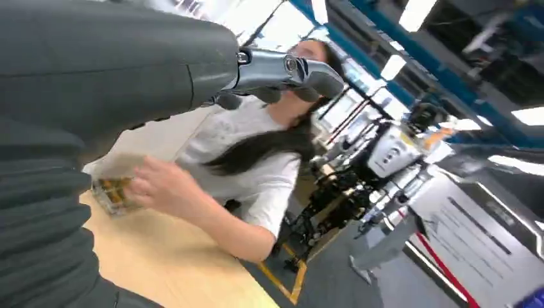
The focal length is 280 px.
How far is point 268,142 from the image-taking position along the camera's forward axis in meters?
0.744

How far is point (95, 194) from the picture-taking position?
0.431 meters

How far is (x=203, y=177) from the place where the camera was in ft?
2.414
